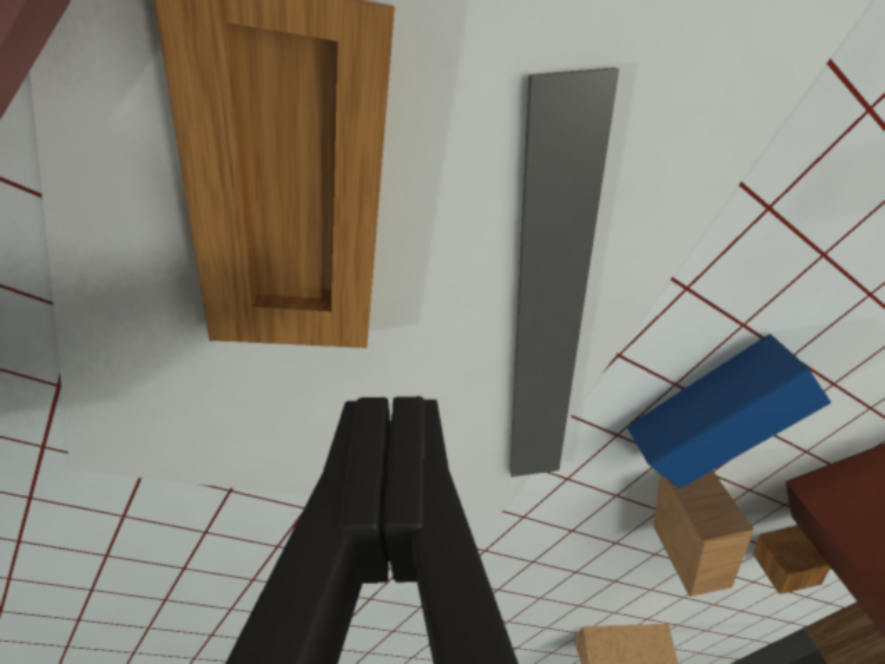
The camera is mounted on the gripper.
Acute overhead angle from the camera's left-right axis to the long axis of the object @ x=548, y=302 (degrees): 87
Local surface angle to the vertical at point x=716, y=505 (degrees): 0
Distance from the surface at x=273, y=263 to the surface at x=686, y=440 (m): 0.193
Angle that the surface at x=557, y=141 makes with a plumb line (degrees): 90
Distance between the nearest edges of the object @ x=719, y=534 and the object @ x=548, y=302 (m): 0.064
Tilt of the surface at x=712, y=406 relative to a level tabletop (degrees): 90
